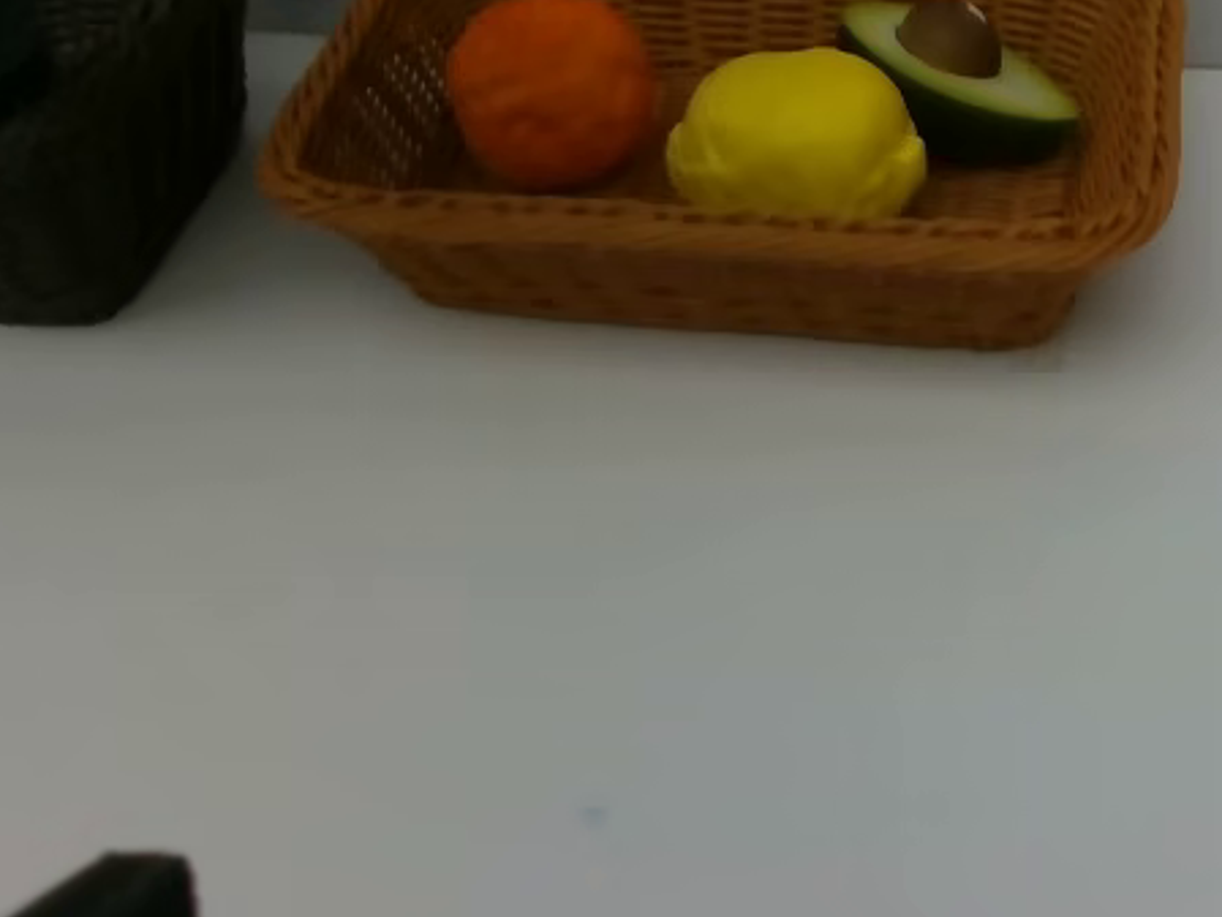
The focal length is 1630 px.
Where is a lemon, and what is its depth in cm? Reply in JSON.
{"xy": [793, 134], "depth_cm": 53.0}
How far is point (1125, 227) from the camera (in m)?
0.49
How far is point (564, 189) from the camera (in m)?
0.59
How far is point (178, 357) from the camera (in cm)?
57.4
